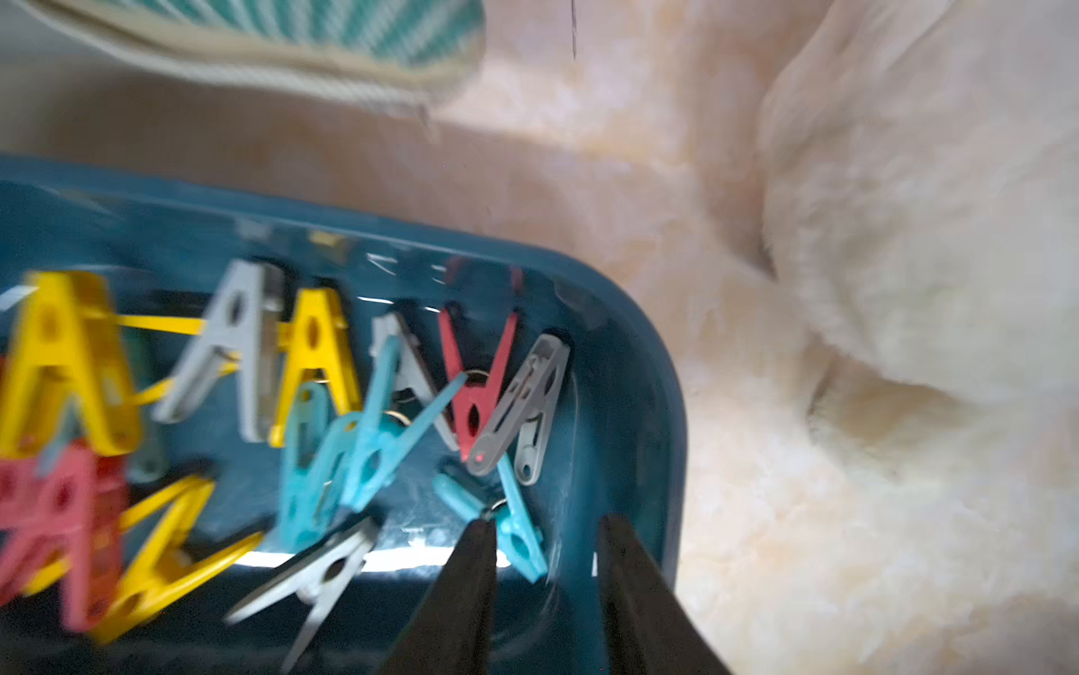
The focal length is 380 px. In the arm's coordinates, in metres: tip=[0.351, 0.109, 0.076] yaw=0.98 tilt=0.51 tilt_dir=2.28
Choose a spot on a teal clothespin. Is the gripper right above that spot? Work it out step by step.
Teal clothespin: at (518, 527)
Spot straight below the gripper: (523, 469)
Gap right in the image ≈ -0.002 m
Gap up in the image ≈ -0.021 m
Image right, in the arm's axes = (cos(yaw), sin(yaw)) = (cos(0.98), sin(0.98)) = (0.557, 0.830)
Image up, in the arm's axes = (-sin(yaw), cos(yaw)) = (-0.830, 0.557)
Move = gap right × image right + gap up × image up = -0.002 × (0.557, 0.830) + (-0.021) × (-0.830, 0.557) = (0.016, -0.013) m
Target = tip + move = (0.351, 0.109) + (0.016, -0.013) = (0.367, 0.096) m
Distance to move = √(0.016² + (-0.013)²) = 0.021 m
Lined up (within 0.02 m)? 0.021 ≥ 0.02, so no
